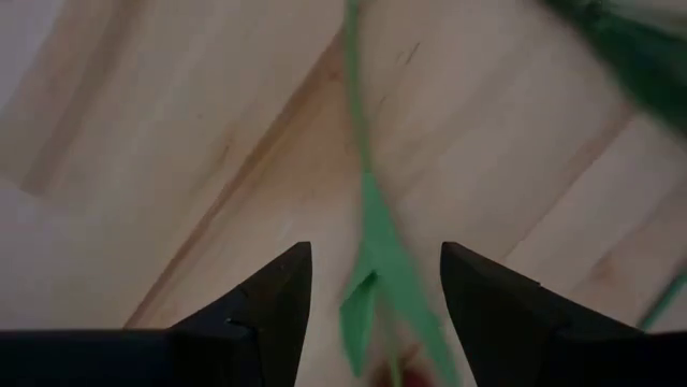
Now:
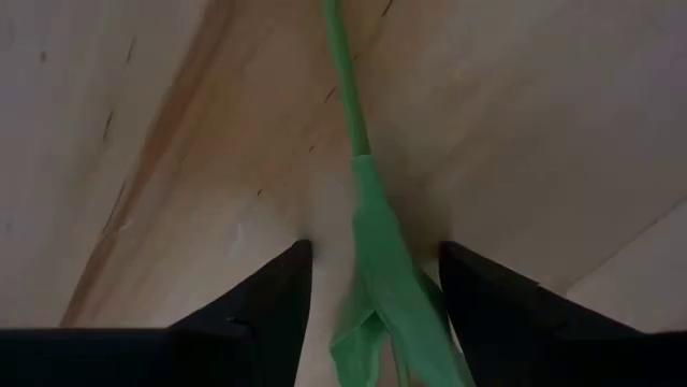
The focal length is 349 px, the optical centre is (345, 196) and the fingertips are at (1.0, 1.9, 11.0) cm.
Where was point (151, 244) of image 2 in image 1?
[228, 231]
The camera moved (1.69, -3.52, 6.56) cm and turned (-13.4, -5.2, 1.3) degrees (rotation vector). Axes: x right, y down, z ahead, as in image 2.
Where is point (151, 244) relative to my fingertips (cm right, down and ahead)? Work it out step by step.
In image 1: (228, 231)
Lens distortion: small
With the camera's turn undone = (228, 231) rotated by (13.4, 5.2, -1.3) degrees = (262, 151)
Parallax in x = 262 - 151 = 111 px
Pixels from centre = 262 - 345 = -83 px
Depth = (focal length · move right - pixels from centre · move ahead) / parallax = (349 · 1.69 - (-83) · 6.56) / 111 = (589.81 - (-544.48)) / 111 = 1134.29 / 111 = 10.2 cm
Right of the camera = (x - centre x) · depth / focal length = (151 - 345) · 10.2 / 349 = -5.7 cm
Down from the camera = (y - centre y) · depth / focal length = (244 - 196) · 10.2 / 349 = 1.4 cm
Offset = (right, down, depth) - fingertips = (-5.7, 1.4, 10.2) - (1.0, 1.9, 11.0) = (-6.7, -0.5, -0.8) cm
Between the fingers? no
